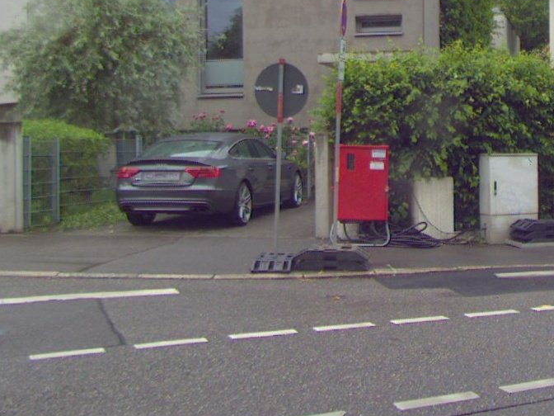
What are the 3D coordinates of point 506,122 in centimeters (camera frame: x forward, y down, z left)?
(1140, -117, -332)

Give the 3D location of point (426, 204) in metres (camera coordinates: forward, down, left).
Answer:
(11.09, -0.04, -2.06)

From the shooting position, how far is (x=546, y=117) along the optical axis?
11.7m

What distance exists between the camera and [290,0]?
18844 millimetres

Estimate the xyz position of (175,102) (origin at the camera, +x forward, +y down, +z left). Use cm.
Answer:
(1768, -213, 207)

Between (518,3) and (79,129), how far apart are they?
29.0 m

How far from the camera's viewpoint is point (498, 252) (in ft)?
36.5

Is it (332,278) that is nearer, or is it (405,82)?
(332,278)

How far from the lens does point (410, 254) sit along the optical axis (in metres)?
11.1

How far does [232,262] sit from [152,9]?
25.8 ft

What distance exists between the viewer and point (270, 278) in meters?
8.66

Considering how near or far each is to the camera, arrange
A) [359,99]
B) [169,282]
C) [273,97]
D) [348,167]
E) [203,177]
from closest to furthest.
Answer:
[169,282] → [273,97] → [348,167] → [359,99] → [203,177]

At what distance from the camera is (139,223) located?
42.0ft

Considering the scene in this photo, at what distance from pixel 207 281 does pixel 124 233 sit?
12.2ft

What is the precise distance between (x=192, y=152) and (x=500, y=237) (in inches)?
182

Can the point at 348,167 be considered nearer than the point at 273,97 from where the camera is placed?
No

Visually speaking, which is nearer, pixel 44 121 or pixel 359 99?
pixel 359 99

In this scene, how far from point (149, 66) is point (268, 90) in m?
6.98

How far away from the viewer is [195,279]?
849cm

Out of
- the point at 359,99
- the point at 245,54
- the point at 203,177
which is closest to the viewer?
the point at 359,99

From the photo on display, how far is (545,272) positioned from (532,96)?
3.82 meters

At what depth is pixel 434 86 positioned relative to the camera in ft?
37.2

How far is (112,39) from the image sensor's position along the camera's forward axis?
1514cm
